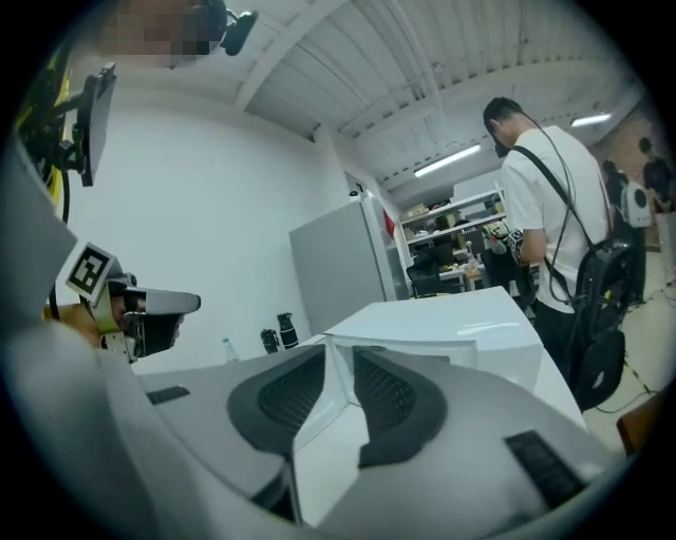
Can you tell me which is farther away, the surface at (x=247, y=281) or the surface at (x=312, y=129)?
[a] the surface at (x=247, y=281) [b] the surface at (x=312, y=129)
Answer:
[b]
Check whether the distance from the camera to the surface at (x=316, y=142) exceeds 3 meters.
[a] Yes [b] No
Answer:
[b]
Compute the depth of the surface at (x=258, y=186) in camera coordinates.
[a] 0.47 meters [b] 1.01 meters
Answer:
[b]
Depth to the surface at (x=316, y=187), please.
[a] 0.55 meters [b] 0.33 meters [c] 1.50 meters [d] 0.90 meters
Answer:
[c]
Has the surface at (x=301, y=153) got more than 3.1 meters of space between it and the camera?
[a] No [b] Yes
Answer:
[a]
